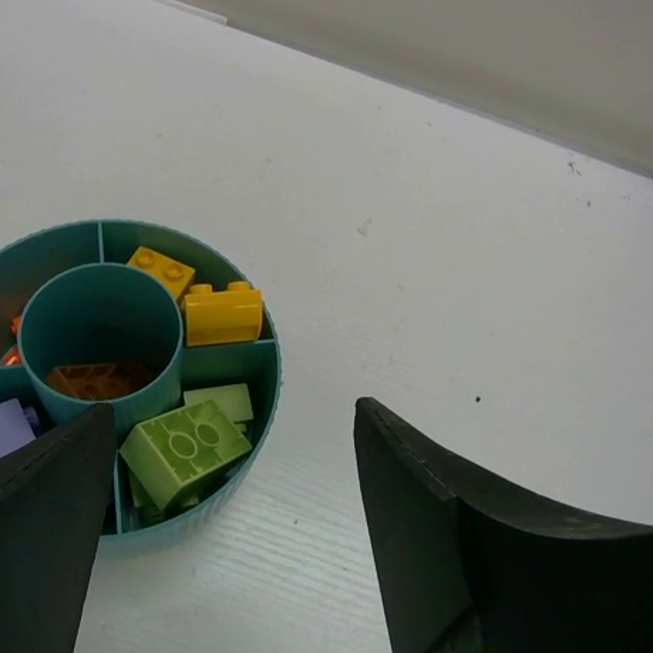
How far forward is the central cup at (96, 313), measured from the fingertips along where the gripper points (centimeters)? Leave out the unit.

8.9

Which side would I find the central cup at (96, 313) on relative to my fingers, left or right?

left

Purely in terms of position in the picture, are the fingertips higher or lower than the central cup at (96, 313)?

lower

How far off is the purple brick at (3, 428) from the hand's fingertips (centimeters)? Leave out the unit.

12.7

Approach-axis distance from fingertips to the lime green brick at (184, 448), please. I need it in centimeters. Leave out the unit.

3.3

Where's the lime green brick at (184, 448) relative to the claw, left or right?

left

